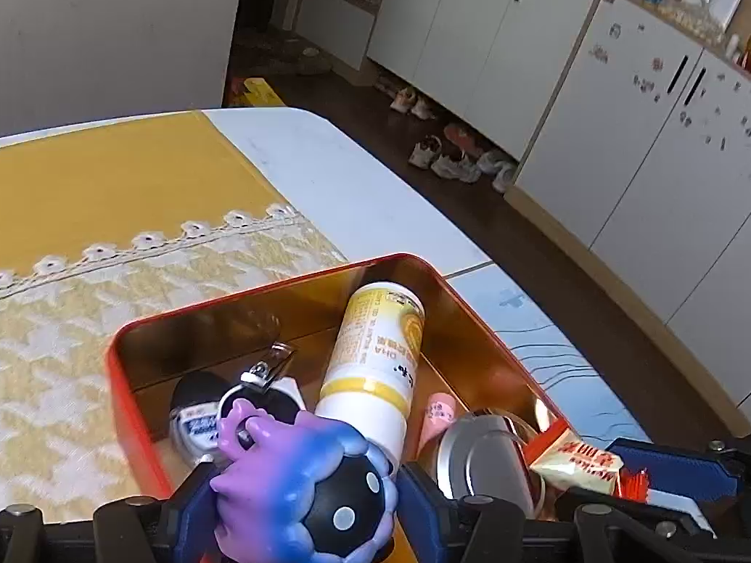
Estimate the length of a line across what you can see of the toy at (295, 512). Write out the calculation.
Actual size ~ 4.4 cm
Opposite edges: (217, 503), (393, 525)
Size in pixels = sqrt((393 - 217)**2 + (525 - 503)**2) = 177 px
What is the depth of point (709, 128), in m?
1.24
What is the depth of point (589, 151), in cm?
163.0
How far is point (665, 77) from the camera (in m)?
1.29
